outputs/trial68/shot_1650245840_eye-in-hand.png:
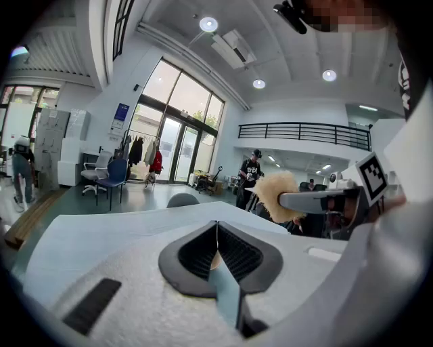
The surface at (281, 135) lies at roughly 4.2 m from the camera.
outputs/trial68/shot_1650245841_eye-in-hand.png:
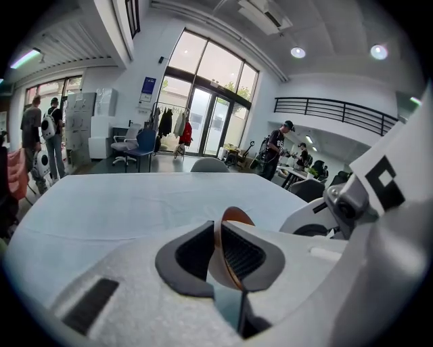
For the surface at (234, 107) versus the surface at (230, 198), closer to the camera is the surface at (230, 198).
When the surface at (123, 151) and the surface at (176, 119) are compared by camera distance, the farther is the surface at (176, 119).
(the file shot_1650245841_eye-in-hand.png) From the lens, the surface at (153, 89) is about 2.1 m away.
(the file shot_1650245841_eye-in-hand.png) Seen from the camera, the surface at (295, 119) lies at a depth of 3.5 m.
